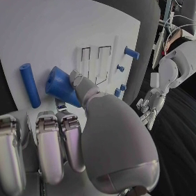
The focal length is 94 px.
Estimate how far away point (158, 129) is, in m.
0.886
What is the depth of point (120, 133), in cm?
5.7
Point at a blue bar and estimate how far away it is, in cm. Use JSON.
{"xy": [29, 84], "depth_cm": 10.3}
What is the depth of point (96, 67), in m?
0.202
